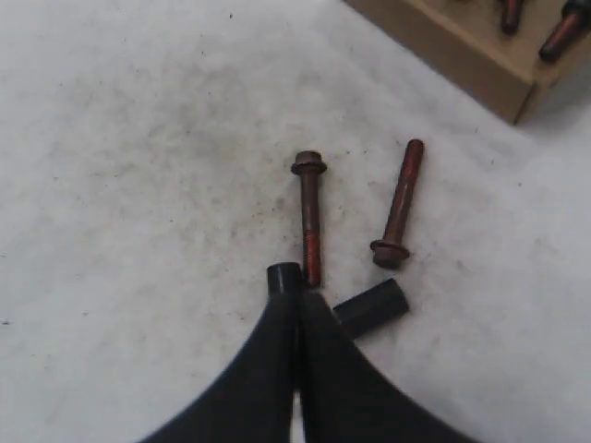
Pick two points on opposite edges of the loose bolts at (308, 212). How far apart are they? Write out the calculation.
True size ≈ 7.4 cm
Edge pixels: (308, 150), (308, 286)
Apparent size = 286 − 150 = 136 px
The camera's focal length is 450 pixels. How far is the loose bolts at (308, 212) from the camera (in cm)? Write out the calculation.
Distance = focal length × true size ÷ apparent size = 450 × 7.4 ÷ 136 = 24.5 cm
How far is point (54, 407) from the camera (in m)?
0.228
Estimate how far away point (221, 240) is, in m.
0.251
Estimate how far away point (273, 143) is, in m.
0.269
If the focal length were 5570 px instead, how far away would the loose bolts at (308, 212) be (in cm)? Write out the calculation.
Distance = focal length × true size ÷ apparent size = 5570 × 7.4 ÷ 136 = 303.1 cm
